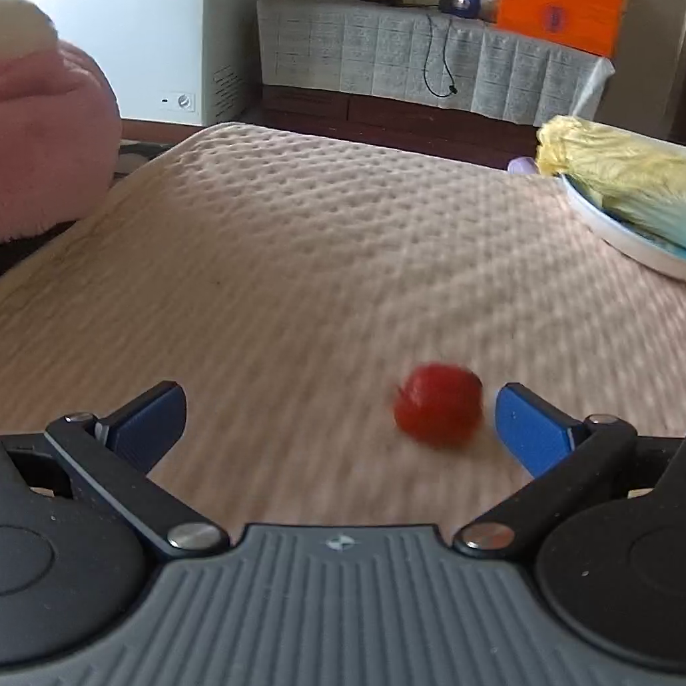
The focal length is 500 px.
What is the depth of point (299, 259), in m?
0.295
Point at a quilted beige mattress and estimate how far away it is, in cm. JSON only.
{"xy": [318, 268], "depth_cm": 29.0}
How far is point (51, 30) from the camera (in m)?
0.229
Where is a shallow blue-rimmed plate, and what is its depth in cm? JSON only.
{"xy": [671, 261], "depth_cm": 30.7}
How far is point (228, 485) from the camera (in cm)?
16.8
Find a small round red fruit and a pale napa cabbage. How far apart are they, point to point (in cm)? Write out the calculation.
Small round red fruit: at (439, 404), depth ≈ 18.9 cm
Pale napa cabbage: at (644, 184), depth ≈ 33.8 cm
Offset across the image ≈ 23.5 cm
Depth offset = 33.8 − 18.9 = 14.9 cm
Distance = √(offset across the image² + depth offset²) = √(23.5² + 14.9²) = 27.8 cm
